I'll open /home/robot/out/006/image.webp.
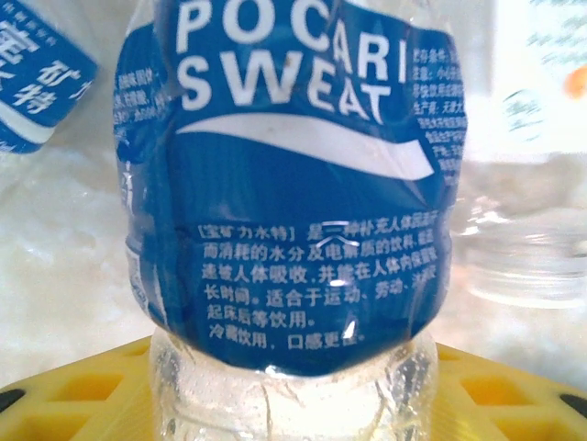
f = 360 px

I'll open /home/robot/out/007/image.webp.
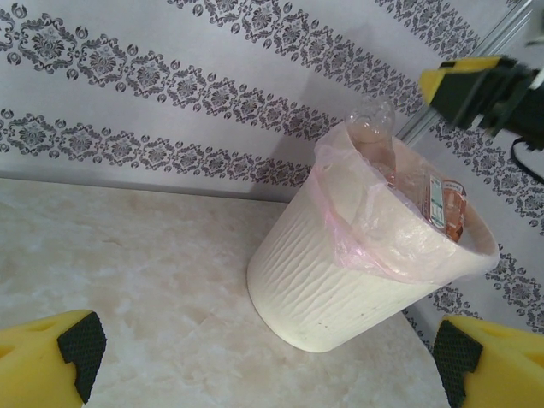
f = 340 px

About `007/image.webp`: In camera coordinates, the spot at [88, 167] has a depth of 53.1 cm.
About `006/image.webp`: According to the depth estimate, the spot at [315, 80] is 5.4 cm from the camera.
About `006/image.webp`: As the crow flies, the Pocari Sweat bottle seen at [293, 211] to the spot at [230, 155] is 1.3 cm.
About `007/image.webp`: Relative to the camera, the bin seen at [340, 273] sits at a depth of 42.8 cm.
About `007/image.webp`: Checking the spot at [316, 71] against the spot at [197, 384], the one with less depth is the spot at [197, 384].
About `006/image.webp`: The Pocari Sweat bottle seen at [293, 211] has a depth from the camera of 5.4 cm.
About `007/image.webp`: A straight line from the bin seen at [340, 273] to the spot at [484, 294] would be 48.0 cm long.
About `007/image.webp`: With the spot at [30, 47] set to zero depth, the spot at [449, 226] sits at 8.7 cm.
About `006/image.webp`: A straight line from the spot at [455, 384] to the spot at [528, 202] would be 13.7 cm long.
